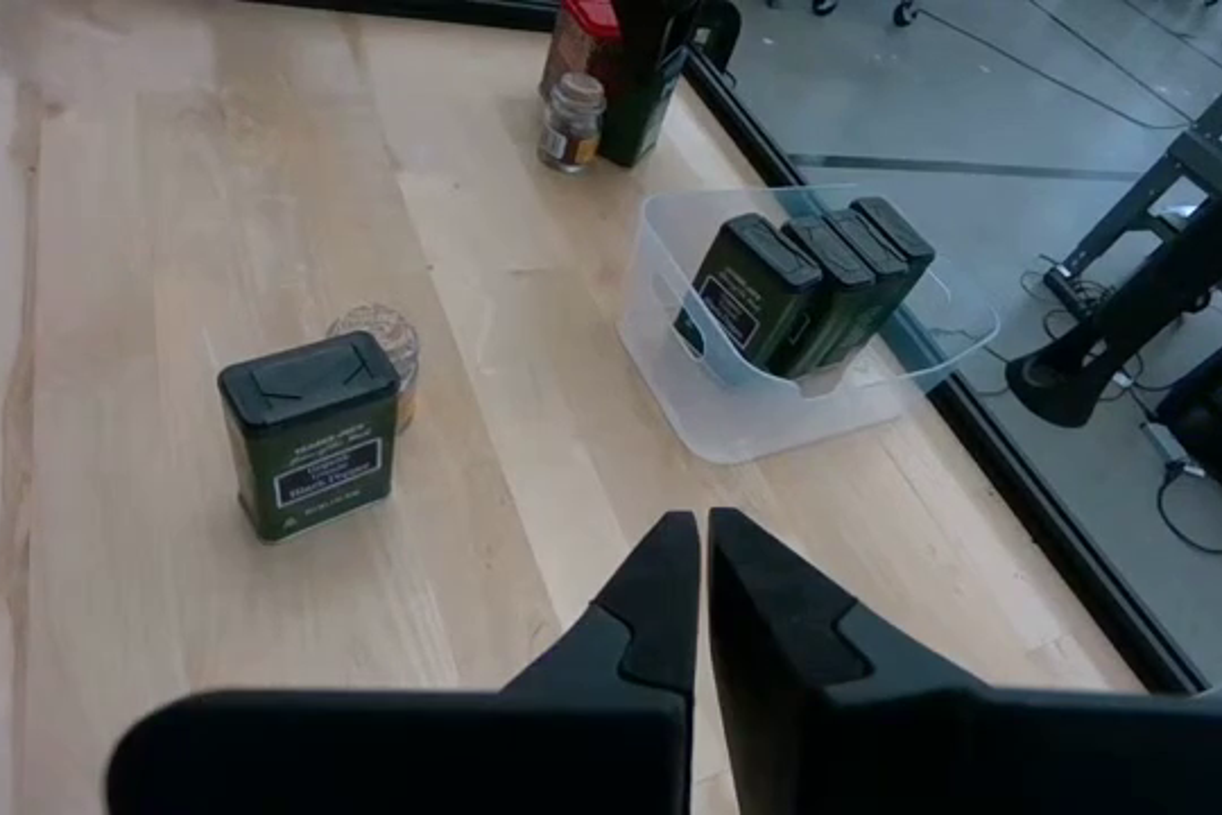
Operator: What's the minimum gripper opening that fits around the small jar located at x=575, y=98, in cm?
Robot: 4.2 centimetres
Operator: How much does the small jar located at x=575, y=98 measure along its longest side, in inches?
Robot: 2.6 inches
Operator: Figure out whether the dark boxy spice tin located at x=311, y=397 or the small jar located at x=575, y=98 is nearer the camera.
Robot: The dark boxy spice tin
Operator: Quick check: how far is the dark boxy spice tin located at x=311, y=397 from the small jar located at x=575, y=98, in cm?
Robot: 33.2 centimetres
